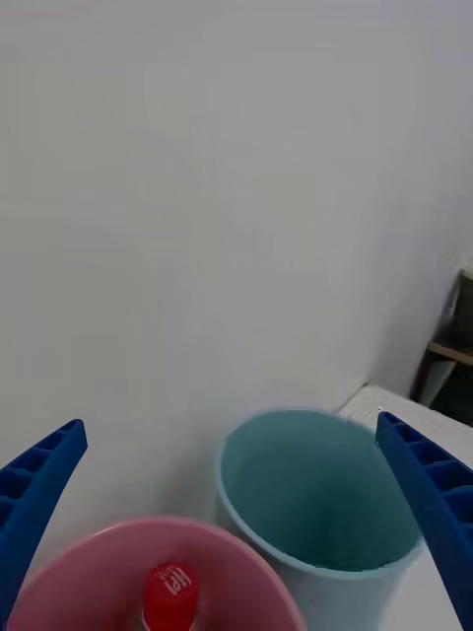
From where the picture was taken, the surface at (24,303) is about 21.6 cm away.
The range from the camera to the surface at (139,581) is 26.4 cm.
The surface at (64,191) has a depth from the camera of 21.1 cm.
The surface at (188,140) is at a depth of 26.3 cm.
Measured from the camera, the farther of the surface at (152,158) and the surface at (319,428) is the surface at (319,428).
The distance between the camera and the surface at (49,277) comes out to 22.2 cm.
